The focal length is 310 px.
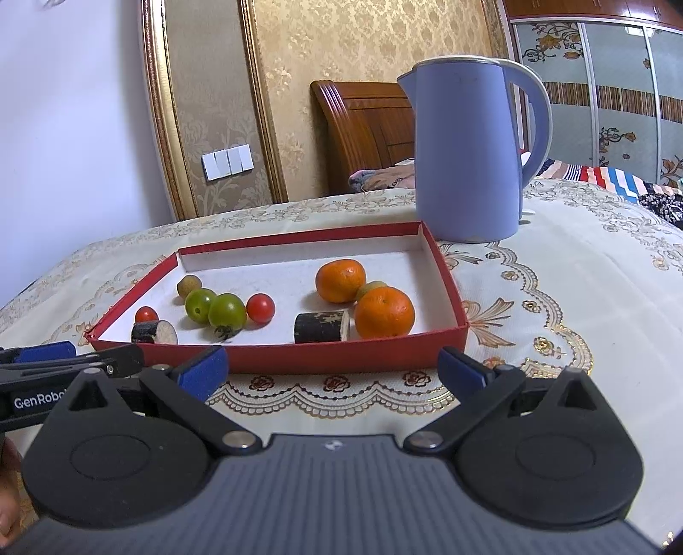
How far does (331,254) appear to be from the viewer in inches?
14.58

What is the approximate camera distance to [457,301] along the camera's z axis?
21.0cm

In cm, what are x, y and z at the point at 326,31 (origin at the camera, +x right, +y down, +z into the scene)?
(-2.3, -105.4, 111.6)

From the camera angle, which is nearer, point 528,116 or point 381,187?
point 381,187

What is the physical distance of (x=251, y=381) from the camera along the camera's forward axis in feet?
0.70

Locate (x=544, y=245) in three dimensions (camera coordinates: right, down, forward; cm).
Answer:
(25.9, -3.0, 32.4)

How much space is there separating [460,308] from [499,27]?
311.5 centimetres

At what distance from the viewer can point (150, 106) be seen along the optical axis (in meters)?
0.78

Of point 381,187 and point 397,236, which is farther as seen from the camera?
point 381,187

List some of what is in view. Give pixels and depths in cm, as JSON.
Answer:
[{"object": "red tray", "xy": [342, 357], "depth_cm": 19.7}, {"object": "kettle", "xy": [465, 150], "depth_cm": 33.3}]

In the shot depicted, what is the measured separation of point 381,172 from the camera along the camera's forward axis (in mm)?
1193

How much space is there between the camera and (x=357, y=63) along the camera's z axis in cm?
126.0

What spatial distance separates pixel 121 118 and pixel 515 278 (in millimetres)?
1134

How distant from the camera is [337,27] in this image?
1139 millimetres

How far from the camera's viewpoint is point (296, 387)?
0.669ft

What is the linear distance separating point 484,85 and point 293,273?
317mm

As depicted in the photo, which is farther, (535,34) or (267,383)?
(535,34)

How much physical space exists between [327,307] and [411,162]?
1186 mm
